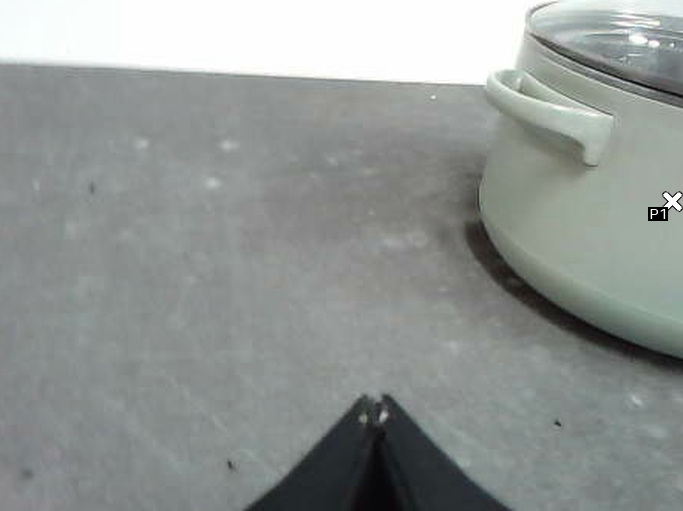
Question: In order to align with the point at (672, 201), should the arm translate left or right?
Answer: right

